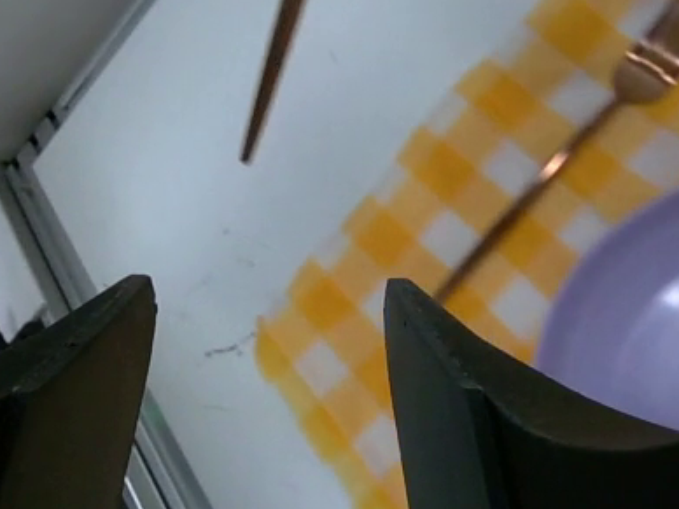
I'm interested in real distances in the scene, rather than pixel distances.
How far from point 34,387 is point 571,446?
0.207 ft

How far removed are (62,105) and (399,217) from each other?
0.375 metres

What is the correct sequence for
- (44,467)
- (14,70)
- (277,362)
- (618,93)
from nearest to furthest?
(44,467)
(618,93)
(277,362)
(14,70)

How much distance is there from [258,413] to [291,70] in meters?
0.220

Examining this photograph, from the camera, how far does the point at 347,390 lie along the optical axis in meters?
0.374

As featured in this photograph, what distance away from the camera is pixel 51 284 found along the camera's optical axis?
53.0cm

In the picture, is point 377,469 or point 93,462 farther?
point 377,469

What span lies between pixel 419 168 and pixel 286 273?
10.8 cm

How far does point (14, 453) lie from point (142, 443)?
40.8 centimetres

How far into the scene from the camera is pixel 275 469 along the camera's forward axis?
0.406 meters

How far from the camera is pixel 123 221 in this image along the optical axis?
50.5 centimetres

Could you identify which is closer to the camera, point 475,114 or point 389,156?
point 475,114

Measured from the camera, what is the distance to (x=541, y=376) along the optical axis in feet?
0.311

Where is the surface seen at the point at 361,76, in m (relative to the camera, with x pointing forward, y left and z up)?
(0.420, -0.013, 0.111)

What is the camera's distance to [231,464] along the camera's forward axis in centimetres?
42.1

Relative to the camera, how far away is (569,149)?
344mm

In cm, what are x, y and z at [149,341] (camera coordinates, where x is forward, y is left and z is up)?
(14.7, 4.1, -1.9)

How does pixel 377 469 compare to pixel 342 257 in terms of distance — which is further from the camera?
pixel 342 257

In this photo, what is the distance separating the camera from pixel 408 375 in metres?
0.118

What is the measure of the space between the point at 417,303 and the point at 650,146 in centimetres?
24.9

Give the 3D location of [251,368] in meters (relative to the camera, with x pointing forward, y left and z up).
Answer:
(0.427, 0.055, -0.070)

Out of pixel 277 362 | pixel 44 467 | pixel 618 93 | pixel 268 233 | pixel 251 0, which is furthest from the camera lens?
pixel 251 0

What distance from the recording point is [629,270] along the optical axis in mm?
315
